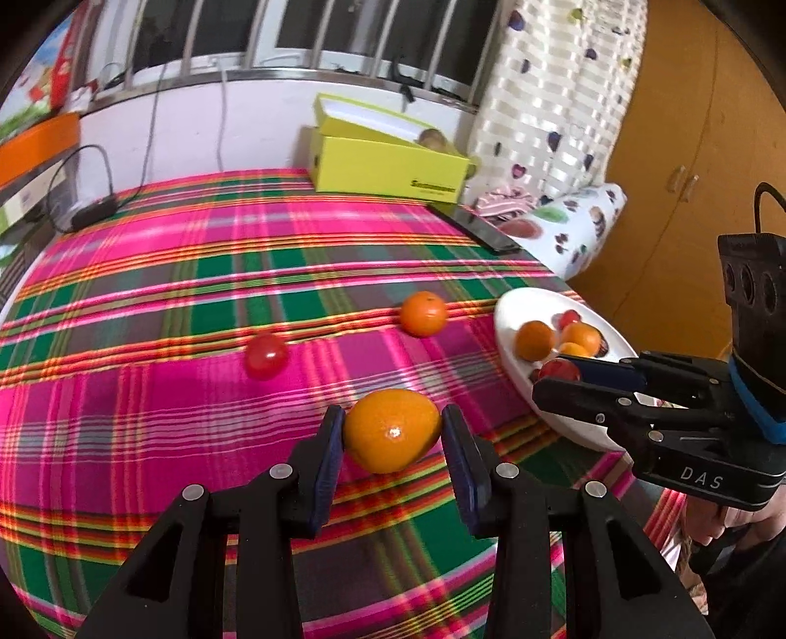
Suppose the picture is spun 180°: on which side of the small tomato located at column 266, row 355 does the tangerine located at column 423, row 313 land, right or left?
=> left
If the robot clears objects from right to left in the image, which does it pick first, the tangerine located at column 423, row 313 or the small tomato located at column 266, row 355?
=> the tangerine
